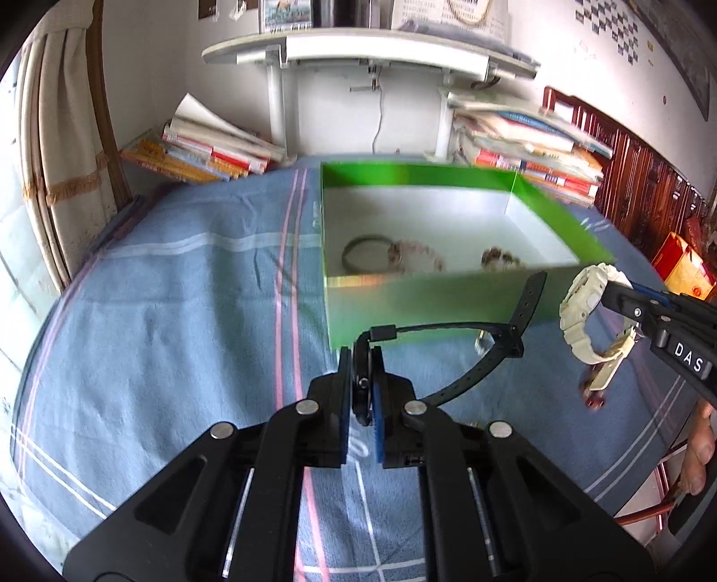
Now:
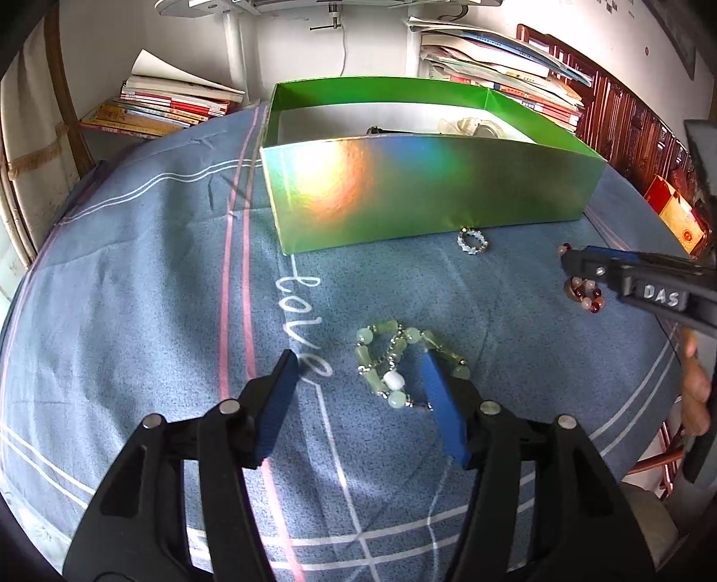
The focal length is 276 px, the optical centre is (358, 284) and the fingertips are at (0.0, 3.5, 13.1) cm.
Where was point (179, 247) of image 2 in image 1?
[232, 325]
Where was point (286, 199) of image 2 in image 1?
[340, 317]
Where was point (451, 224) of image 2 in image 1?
[471, 329]
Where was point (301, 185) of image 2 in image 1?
[354, 307]
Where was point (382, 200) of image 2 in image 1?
[417, 319]
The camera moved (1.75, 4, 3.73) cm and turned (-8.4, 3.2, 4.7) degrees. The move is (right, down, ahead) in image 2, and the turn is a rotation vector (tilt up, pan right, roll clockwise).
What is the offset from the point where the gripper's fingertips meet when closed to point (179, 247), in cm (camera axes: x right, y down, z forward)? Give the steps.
Same point in image 1: (232, 325)
Lens distortion: too large to triangulate
Estimated depth: about 17.6 cm
Right of the camera: about -13.5 cm
Down from the camera: about -2.8 cm
From the fingertips = (right, down, depth) - fingertips = (-13.5, -2.8, 17.6) - (0.0, 3.5, 13.1) = (-13.5, -6.3, 4.5) cm
Between the fingers? no
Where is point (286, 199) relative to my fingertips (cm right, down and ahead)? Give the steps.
Same point in image 1: (340, 317)
Lens distortion: small
With the camera's turn undone = (340, 317) rotated by (8.4, -3.2, -4.7) degrees = (326, 278)
Shift in y = 278 - 199 = 79 px
Pixels from centre = 278 - 284 = -6 px
Depth = (focal length * move down - pixels from centre * move ahead) / shift = (276 * 4 - (-6) * 3.73) / 79 = (1104 - (-22.38)) / 79 = 1126.38 / 79 = 14.3 cm
Right of the camera: about -3.9 cm
Down from the camera: about -4.6 cm
From the fingertips = (right, down, depth) - fingertips = (-3.9, -4.6, 14.3) - (0.0, 3.5, 13.1) = (-3.9, -8.1, 1.2) cm
Between the fingers? no
